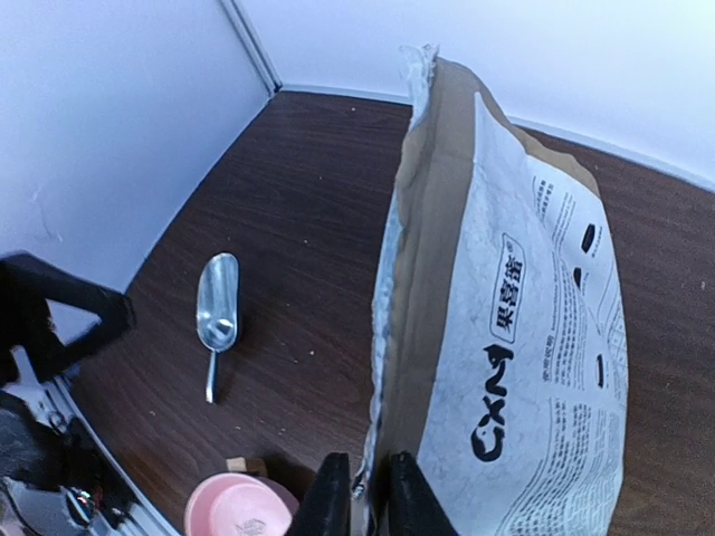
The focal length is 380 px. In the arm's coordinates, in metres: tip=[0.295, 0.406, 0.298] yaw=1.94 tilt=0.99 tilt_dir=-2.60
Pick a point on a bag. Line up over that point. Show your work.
Bag: pixel (499, 371)
Where the gripper would land: (369, 468)
Error right in the picture ≈ 0.040 m
Error up in the picture ≈ 0.032 m
Picture right, in the arm's axes = (cos(yaw), sin(yaw)) = (cos(1.94), sin(1.94)) = (-0.361, 0.933)
Picture up, in the arm's axes = (-sin(yaw), cos(yaw)) = (-0.933, -0.361)
Move = error right · picture right + error up · picture up = 0.040 · (-0.361, 0.933) + 0.032 · (-0.933, -0.361) = (-0.044, 0.026) m
Target = tip + move = (0.295, 0.406) + (-0.044, 0.026) = (0.251, 0.432) m
Distance to move = √((-0.044)² + 0.026²) = 0.051 m
Lined up to begin with (within 0.02 m)? 0.051 ≥ 0.02, so no
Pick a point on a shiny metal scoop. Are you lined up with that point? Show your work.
Shiny metal scoop: pixel (217, 300)
Where the gripper would land: (369, 468)
Error right in the picture ≈ -0.244 m
Error up in the picture ≈ 0.190 m
Picture right, in the arm's axes = (cos(yaw), sin(yaw)) = (cos(1.94), sin(1.94)) = (-0.361, 0.933)
Picture up, in the arm's axes = (-sin(yaw), cos(yaw)) = (-0.933, -0.361)
Move = error right · picture right + error up · picture up = -0.244 · (-0.361, 0.933) + 0.190 · (-0.933, -0.361) = (-0.089, -0.296) m
Target = tip + move = (0.295, 0.406) + (-0.089, -0.296) = (0.206, 0.110) m
Distance to move = √((-0.089)² + (-0.296)²) = 0.309 m
Lined up (within 0.02 m)? 0.309 ≥ 0.02, so no
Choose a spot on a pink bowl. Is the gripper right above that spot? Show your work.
Pink bowl: pixel (231, 503)
Where the gripper would land: (369, 468)
Error right in the picture ≈ -0.220 m
Error up in the picture ≈ -0.040 m
Picture right, in the arm's axes = (cos(yaw), sin(yaw)) = (cos(1.94), sin(1.94)) = (-0.361, 0.933)
Picture up, in the arm's axes = (-sin(yaw), cos(yaw)) = (-0.933, -0.361)
Move = error right · picture right + error up · picture up = -0.220 · (-0.361, 0.933) + (-0.040) · (-0.933, -0.361) = (0.117, -0.191) m
Target = tip + move = (0.295, 0.406) + (0.117, -0.191) = (0.412, 0.215) m
Distance to move = √(0.117² + (-0.191)²) = 0.224 m
Lined up (within 0.02 m)? 0.224 ≥ 0.02, so no
